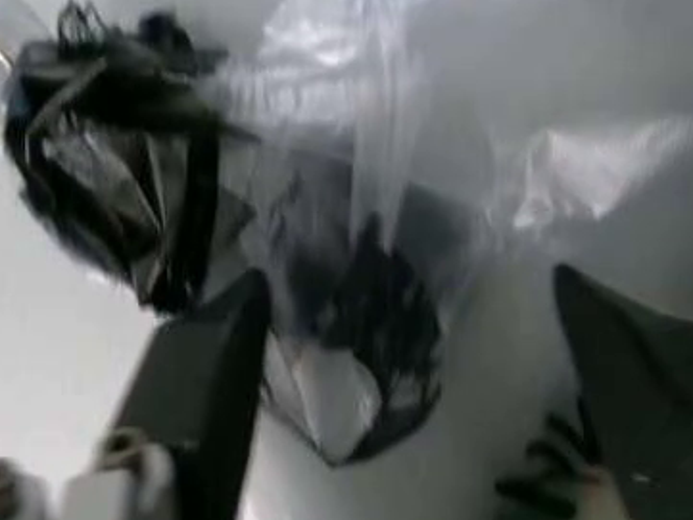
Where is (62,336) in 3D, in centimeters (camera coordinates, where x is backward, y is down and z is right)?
(-23.1, 2.2, -10.7)

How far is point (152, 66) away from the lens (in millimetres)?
148

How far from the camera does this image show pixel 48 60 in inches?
5.99

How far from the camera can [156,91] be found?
5.77 inches

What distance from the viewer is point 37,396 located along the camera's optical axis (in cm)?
24.5

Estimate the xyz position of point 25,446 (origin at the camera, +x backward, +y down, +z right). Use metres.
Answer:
(-0.257, 0.059, -0.135)

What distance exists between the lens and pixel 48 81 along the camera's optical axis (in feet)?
0.491

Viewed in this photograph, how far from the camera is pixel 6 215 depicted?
0.698 feet

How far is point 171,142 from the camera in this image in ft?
0.490

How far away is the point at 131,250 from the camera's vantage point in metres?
0.161

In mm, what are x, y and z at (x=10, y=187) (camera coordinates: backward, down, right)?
(-208, -18, -112)

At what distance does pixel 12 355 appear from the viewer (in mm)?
238
